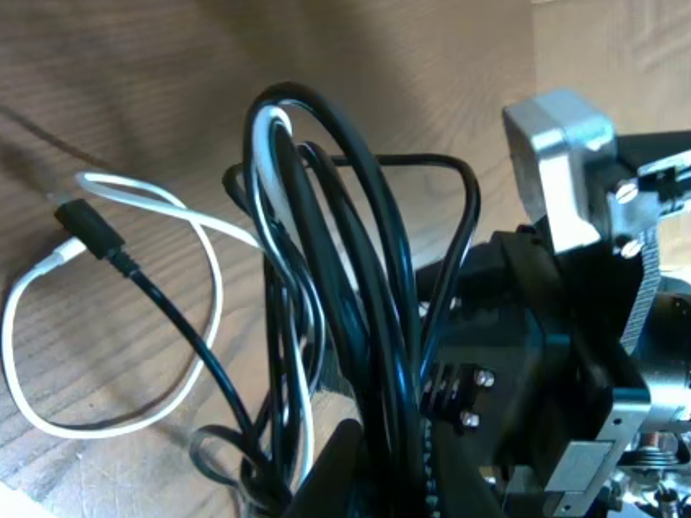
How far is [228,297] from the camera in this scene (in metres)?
0.291

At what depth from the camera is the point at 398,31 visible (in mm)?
425

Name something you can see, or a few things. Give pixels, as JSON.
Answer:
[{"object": "shorter thin white cord", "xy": [13, 381]}, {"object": "long thin black rubbery cord", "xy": [346, 248]}]

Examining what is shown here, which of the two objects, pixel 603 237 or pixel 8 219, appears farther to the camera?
pixel 8 219

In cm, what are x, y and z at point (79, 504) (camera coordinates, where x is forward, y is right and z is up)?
(22.9, -11.0, -10.2)

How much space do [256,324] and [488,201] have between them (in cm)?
40.2

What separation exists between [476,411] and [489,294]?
43 millimetres

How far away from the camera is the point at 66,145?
216 mm

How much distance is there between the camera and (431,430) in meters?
0.086

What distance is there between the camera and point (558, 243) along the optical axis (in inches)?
5.97

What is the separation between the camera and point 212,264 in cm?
27.9

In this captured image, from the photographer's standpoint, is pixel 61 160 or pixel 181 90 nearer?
pixel 61 160

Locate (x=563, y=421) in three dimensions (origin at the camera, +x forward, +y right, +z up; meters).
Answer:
(0.156, 0.067, -0.050)

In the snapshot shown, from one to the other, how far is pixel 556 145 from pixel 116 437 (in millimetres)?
217

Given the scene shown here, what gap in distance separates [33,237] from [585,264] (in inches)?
7.85

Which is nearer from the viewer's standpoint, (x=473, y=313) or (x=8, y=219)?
(x=473, y=313)

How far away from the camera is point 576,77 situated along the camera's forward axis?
74.0cm

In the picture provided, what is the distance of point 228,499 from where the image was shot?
0.981 ft
